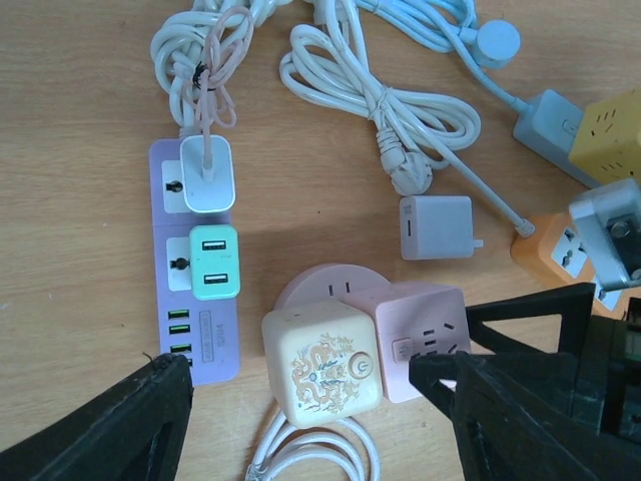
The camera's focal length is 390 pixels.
In a swap of the green USB plug at (214, 265) and the white charger plug at (435, 220), is the white charger plug at (435, 220)'s trip across the image toward the right or left?
Left
Numbering the items starting from the image's left edge, which gets number 1, the green USB plug at (214, 265) or the white charger plug at (435, 220)?
The green USB plug
